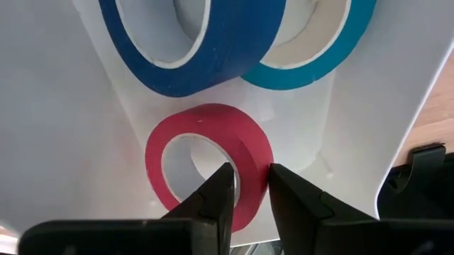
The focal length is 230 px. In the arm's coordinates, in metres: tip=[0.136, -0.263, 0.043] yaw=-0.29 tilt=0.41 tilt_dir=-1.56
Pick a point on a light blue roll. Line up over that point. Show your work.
Light blue roll: pixel (320, 57)
Where the gripper would land: (250, 169)
Offset right in the picture ≈ 0.033 m
Offset up in the picture ≈ 0.044 m
Picture right, in the arm's axes = (cos(yaw), sin(yaw)) = (cos(-0.29), sin(-0.29)) = (0.958, -0.286)
Picture up, in the arm's axes = (-sin(yaw), cos(yaw)) = (0.286, 0.958)
Move = offset right · picture right + offset up · picture up = 0.033 · (0.958, -0.286) + 0.044 · (0.286, 0.958) = (0.044, 0.033) m
Target = tip + move = (0.136, -0.263) + (0.044, 0.033) = (0.180, -0.230) m
Distance to move = √(0.044² + 0.033²) = 0.055 m
Lined up before moving (within 0.02 m)? 0.055 ≥ 0.02, so no
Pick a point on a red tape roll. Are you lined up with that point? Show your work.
Red tape roll: pixel (206, 121)
Where the gripper would land: (250, 169)
Offset right in the picture ≈ -0.019 m
Offset up in the picture ≈ 0.021 m
Picture right, in the arm's axes = (cos(yaw), sin(yaw)) = (cos(-0.29), sin(-0.29)) = (0.958, -0.286)
Picture up, in the arm's axes = (-sin(yaw), cos(yaw)) = (0.286, 0.958)
Move = offset right · picture right + offset up · picture up = -0.019 · (0.958, -0.286) + 0.021 · (0.286, 0.958) = (-0.012, 0.026) m
Target = tip + move = (0.136, -0.263) + (-0.012, 0.026) = (0.124, -0.237) m
Distance to move = √((-0.012)² + 0.026²) = 0.029 m
Lined up (within 0.02 m)? 0.029 ≥ 0.02, so no
